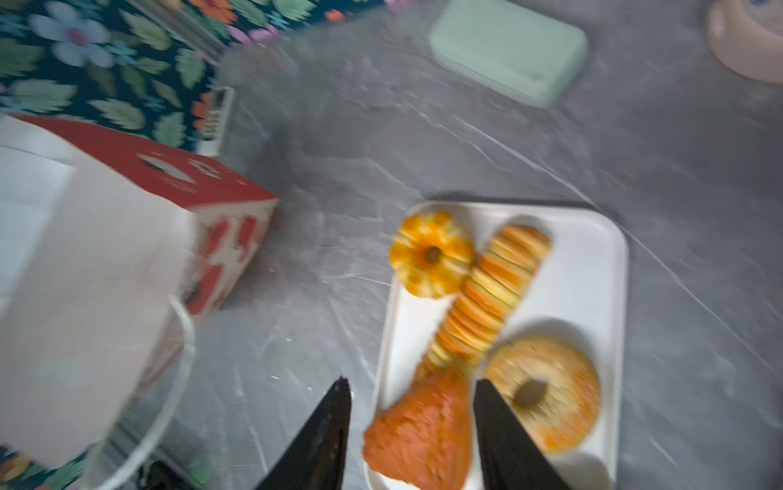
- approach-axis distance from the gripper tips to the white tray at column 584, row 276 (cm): 15.2
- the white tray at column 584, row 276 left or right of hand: right
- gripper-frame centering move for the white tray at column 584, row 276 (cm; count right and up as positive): [16.6, -6.0]
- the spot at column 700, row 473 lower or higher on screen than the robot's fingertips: lower
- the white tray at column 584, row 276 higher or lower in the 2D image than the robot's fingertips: higher
